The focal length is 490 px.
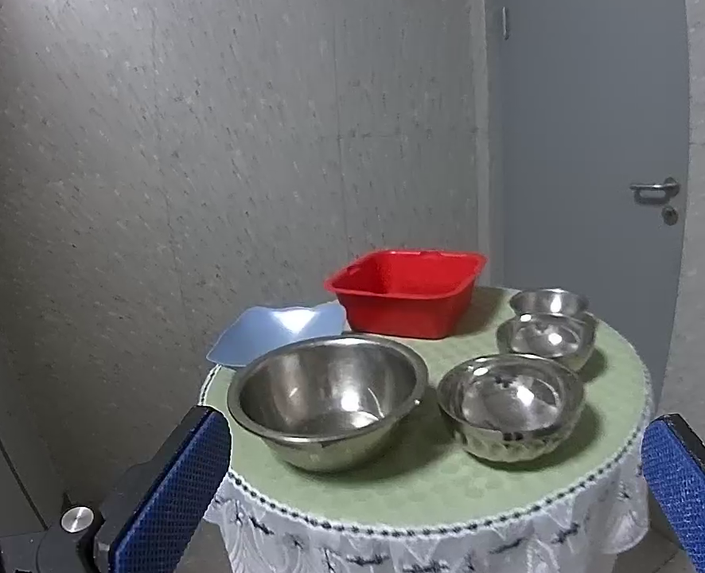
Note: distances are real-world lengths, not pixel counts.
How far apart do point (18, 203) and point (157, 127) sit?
0.535 m

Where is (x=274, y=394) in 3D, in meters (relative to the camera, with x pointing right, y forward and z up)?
(-0.108, 0.693, -0.147)

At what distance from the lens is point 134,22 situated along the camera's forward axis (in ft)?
4.418

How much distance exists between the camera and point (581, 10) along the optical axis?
132.7cm

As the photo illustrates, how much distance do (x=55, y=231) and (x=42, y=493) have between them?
3.091ft

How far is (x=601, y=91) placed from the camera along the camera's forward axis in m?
1.346

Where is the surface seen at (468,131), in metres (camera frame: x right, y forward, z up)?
(0.421, 1.816, 0.573)

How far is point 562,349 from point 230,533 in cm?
52.5

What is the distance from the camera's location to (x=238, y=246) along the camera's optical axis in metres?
1.655

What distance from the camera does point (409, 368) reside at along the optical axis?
2.152ft

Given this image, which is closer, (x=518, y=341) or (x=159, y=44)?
(x=518, y=341)

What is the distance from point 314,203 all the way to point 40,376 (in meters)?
1.170

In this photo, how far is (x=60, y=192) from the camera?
4.668 ft

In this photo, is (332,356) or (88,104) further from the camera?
(88,104)

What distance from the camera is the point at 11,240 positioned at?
140.7 cm

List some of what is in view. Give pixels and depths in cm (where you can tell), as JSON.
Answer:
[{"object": "large steel bowl", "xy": [328, 403], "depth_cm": 71.1}, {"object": "blue plate", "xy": [278, 333]}, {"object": "faceted steel bowl", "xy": [511, 409], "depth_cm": 59.3}, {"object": "red basin", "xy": [407, 291]}, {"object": "medium steel bowl", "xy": [548, 339], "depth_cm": 70.8}, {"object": "round table", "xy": [401, 481], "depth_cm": 56.0}]

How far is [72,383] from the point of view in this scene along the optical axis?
5.263 feet

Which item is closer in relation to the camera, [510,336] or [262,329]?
[510,336]
